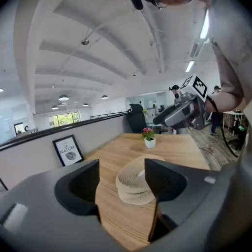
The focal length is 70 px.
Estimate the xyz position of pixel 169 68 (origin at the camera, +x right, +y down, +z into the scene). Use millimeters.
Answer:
(2949, -3821, 3841)

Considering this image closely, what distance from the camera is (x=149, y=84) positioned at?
498.2 cm

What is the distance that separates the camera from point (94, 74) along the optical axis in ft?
13.480

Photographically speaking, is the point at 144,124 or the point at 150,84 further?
the point at 150,84

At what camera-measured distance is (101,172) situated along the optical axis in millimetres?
354

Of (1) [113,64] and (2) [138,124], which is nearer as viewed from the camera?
(2) [138,124]

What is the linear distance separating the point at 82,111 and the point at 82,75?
11.934 feet

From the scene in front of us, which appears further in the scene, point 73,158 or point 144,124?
point 144,124

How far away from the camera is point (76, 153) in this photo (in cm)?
44.5

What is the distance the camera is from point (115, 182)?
11.30 inches

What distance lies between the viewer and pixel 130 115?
1.109m

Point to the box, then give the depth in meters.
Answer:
(136,180), 0.227 meters

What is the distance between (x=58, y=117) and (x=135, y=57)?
6.813m

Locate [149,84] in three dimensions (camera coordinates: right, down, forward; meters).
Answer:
(1.791, -3.086, 4.975)

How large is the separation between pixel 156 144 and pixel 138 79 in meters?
5.957

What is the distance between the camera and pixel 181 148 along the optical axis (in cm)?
45.6

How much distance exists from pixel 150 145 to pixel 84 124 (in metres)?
0.549

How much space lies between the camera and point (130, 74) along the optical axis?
5.117m
